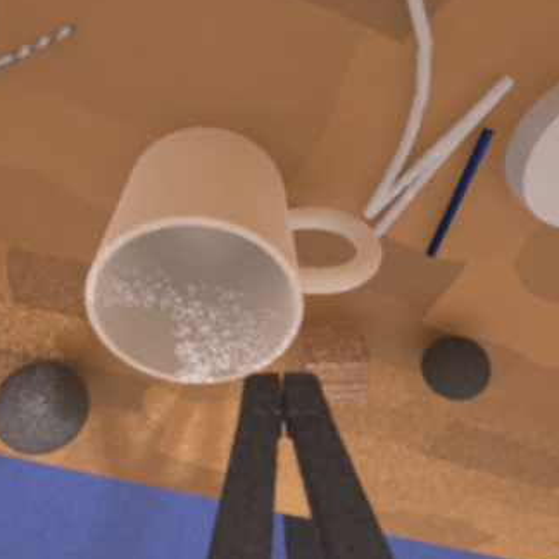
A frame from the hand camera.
<question>Identify whichever of the ball located at 456,368 and the spot at 452,528 lies farther from the camera.</question>
<answer>the spot at 452,528</answer>
<question>So how far away from us is the spot at 371,40 in this picture? Roughly is fine. Spell it out.</question>
<answer>twenty centimetres</answer>
<question>Camera-to-mug located at 207,275 range? Roughly is fine. Spell it out.</question>
<answer>twenty-five centimetres</answer>
<question>I'd like the distance from the camera to the block located at 337,358. Roughly is fine. Spell it out.</question>
<answer>twenty-seven centimetres</answer>
<question>When you look at this picture and think about how far things are from the camera, which would you say is nearer, the spot at 521,451 or the spot at 126,294?</question>
<answer>the spot at 126,294</answer>
<question>The spot at 156,169 is it farther from camera than the spot at 361,154?</question>
<answer>no</answer>
<question>i need the depth for the spot at 147,247
Roughly is fine. Spell it out.</question>
<answer>twenty-four centimetres</answer>
